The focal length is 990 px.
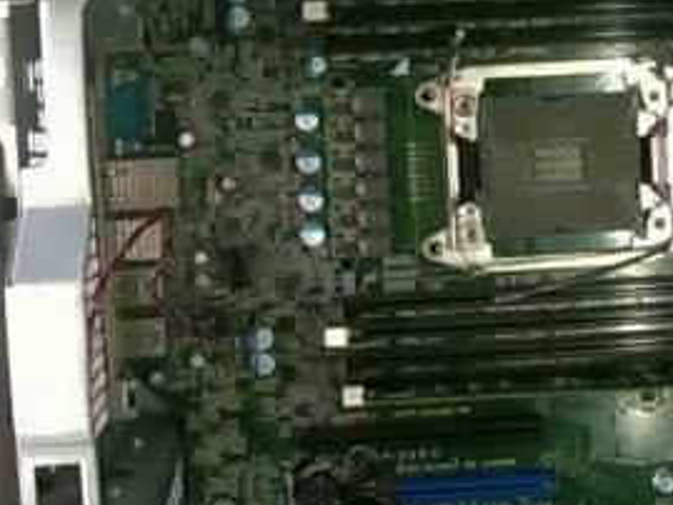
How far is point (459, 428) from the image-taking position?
36.7 centimetres

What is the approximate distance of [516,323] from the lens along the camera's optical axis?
367mm

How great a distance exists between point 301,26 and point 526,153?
9.4 cm

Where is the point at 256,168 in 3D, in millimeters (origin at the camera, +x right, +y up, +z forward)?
(-29, 31, 356)

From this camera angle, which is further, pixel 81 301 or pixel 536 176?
pixel 536 176

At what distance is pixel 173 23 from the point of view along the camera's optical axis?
350 millimetres

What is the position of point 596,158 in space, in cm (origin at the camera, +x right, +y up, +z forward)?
(9.5, 3.5, 36.3)

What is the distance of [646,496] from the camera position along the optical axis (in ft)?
1.238

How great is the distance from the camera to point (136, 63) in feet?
1.145

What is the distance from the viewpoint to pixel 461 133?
36.0cm

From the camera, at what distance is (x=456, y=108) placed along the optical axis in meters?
0.356

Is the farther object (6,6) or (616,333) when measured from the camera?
(616,333)

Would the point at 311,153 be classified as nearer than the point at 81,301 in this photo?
No

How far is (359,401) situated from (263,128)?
0.337 feet

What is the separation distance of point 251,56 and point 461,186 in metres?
0.090

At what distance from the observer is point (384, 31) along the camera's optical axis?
355 mm

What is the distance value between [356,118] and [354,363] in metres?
0.089

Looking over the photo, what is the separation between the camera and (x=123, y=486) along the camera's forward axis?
28.8 centimetres

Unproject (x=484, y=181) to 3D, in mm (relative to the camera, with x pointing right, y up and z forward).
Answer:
(53, 26, 360)

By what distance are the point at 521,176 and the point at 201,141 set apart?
11.7 centimetres

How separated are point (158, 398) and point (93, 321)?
15.0 cm
